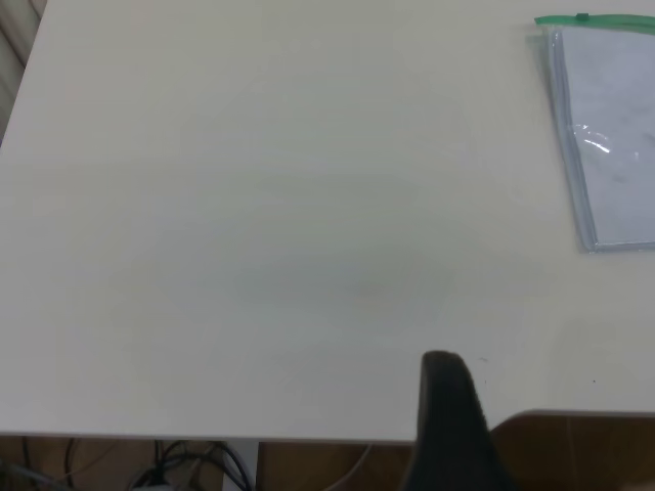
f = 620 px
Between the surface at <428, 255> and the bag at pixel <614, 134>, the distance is 20.4 centimeters.
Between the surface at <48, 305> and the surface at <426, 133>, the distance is 34.8 centimeters.
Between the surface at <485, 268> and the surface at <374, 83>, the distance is 20.9 centimeters.
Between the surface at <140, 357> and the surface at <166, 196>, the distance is 14.1 centimeters.
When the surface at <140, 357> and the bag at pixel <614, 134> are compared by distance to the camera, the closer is the surface at <140, 357>.
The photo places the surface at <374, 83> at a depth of 58.9 centimeters.
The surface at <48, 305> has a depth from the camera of 49.7 centimeters.
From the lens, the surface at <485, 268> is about 50.6 centimeters away.
